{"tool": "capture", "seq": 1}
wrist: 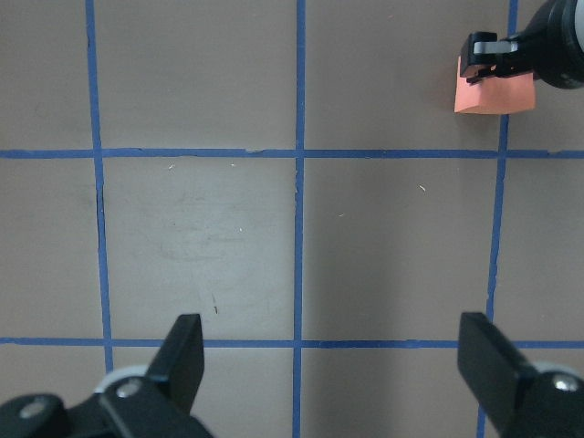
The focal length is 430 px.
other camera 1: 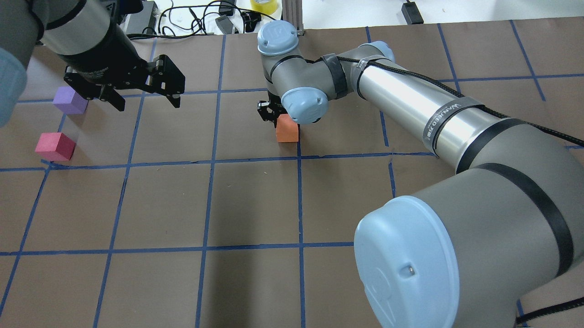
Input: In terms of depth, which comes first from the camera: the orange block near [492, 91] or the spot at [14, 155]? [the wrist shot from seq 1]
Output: the orange block near [492, 91]
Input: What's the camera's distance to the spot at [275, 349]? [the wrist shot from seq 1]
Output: around 543 mm
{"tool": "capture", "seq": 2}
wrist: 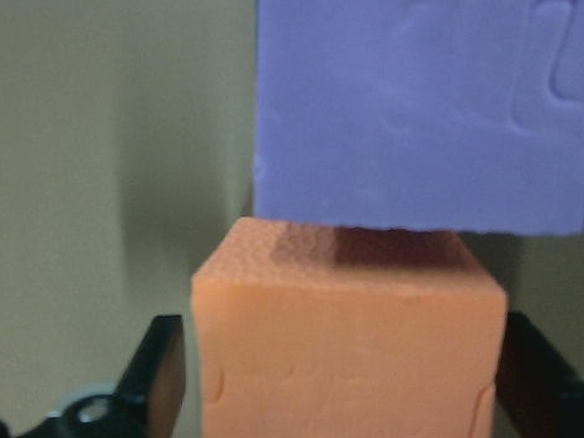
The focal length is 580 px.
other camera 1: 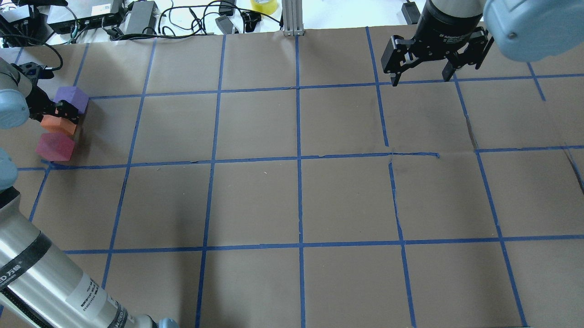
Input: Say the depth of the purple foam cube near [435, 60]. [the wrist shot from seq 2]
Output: around 95 mm
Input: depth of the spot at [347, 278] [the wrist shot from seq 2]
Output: around 116 mm
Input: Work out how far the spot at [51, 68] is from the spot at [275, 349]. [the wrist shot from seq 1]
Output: around 430 mm
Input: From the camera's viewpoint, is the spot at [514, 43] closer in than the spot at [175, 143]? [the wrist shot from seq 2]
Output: yes
